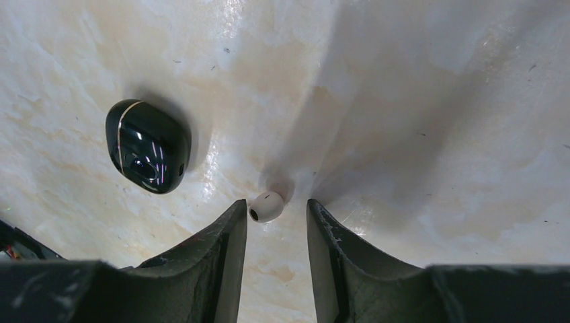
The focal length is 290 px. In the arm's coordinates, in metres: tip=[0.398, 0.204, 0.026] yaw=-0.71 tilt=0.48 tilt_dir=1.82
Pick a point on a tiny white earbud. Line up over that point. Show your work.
Tiny white earbud: at (267, 206)
Going straight down, the gripper lands at: (277, 203)
Gap right in the image ≈ -0.004 m
Gap up in the image ≈ 0.000 m
Image right, in the arm's axes = (cos(yaw), sin(yaw)) = (cos(-0.71), sin(-0.71)) = (0.758, -0.652)
Image up, in the arm's axes = (-sin(yaw), cos(yaw)) = (0.652, 0.758)
Move = gap right × image right + gap up × image up = -0.004 × (0.758, -0.652) + 0.000 × (0.652, 0.758) = (-0.003, 0.003) m
New position = tip + move = (0.398, 0.204) + (-0.003, 0.003) = (0.395, 0.207) m
Distance to move = √((-0.003)² + 0.003²) = 0.004 m
Lined up to begin with (within 0.02 m)? 0.004 < 0.02, so yes
